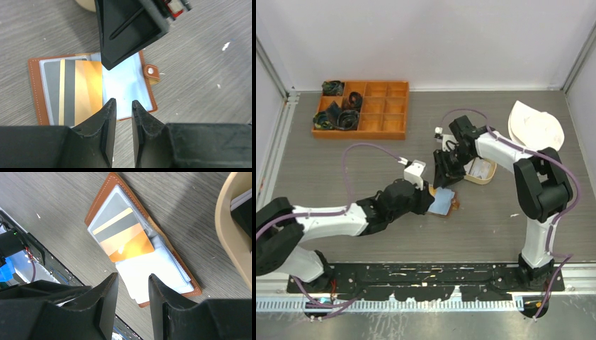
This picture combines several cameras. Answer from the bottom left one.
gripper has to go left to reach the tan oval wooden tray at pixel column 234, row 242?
nope
